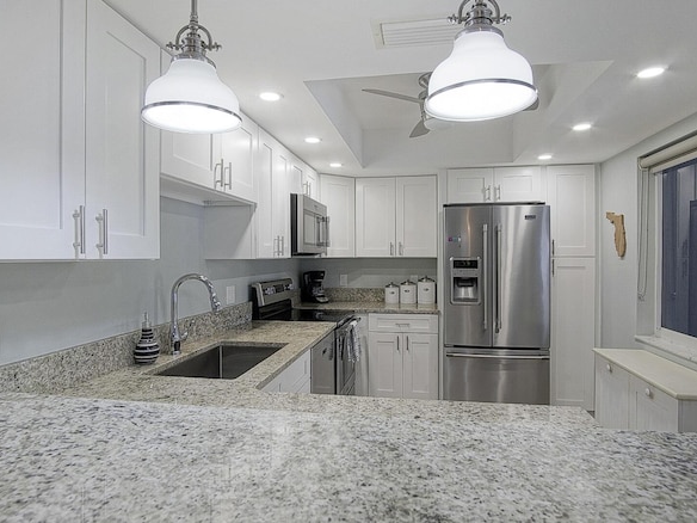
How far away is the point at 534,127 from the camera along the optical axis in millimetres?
3087

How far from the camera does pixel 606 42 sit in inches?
64.8

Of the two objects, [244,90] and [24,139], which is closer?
[24,139]

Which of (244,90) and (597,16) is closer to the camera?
(597,16)

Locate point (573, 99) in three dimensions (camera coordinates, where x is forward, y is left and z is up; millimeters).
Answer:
(2285, -1166, 839)

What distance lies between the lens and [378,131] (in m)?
4.07

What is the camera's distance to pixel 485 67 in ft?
3.04

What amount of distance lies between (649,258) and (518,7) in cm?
249

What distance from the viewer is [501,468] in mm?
583

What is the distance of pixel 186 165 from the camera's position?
185 cm

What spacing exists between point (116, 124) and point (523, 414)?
5.17 feet

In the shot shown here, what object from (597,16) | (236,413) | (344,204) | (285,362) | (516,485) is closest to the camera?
(516,485)

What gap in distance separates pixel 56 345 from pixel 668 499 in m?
1.75

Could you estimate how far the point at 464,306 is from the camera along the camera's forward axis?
377cm

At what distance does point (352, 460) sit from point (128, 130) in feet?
4.40

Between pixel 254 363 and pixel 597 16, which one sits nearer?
pixel 597 16

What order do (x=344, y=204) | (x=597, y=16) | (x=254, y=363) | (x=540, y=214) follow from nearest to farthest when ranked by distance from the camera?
(x=597, y=16) → (x=254, y=363) → (x=540, y=214) → (x=344, y=204)

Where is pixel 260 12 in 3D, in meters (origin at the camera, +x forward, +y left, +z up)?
(1.44, 0.29, 0.82)

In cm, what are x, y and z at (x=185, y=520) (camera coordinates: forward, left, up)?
(46, 17, -28)

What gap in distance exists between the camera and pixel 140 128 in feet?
4.99

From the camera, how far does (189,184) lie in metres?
1.94

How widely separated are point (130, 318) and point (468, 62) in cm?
175

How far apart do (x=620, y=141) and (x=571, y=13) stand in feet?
6.44
